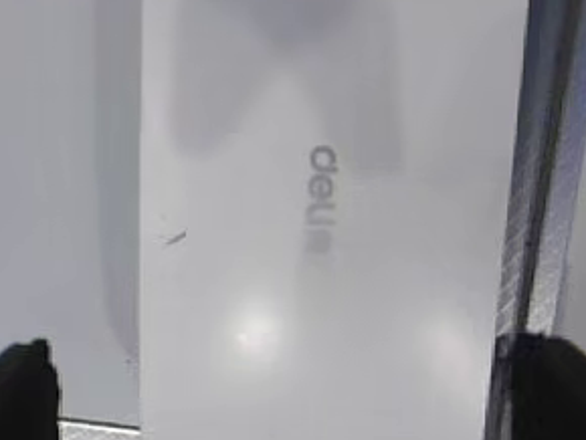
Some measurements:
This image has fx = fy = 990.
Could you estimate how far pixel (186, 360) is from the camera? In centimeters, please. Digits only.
17.6

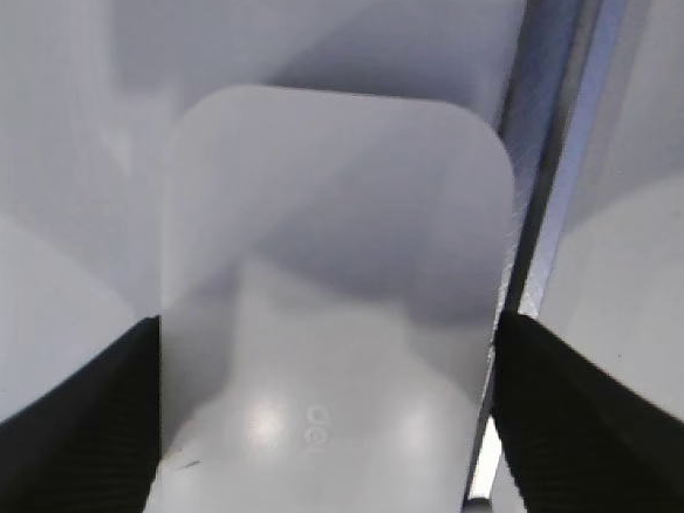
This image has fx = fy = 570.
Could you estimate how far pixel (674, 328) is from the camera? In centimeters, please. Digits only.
15.2

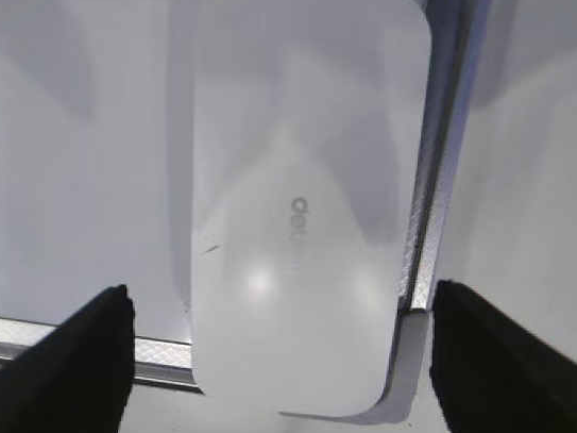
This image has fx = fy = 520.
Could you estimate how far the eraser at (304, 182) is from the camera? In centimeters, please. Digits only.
14.3

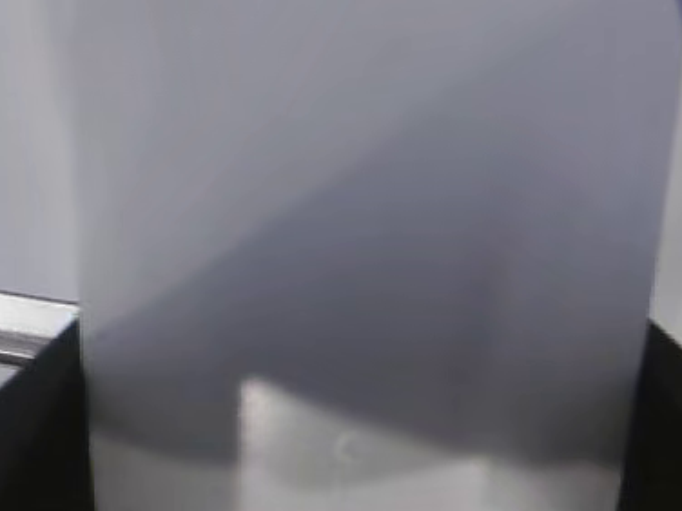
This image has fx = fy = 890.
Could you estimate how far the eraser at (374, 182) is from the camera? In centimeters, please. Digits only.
9.4

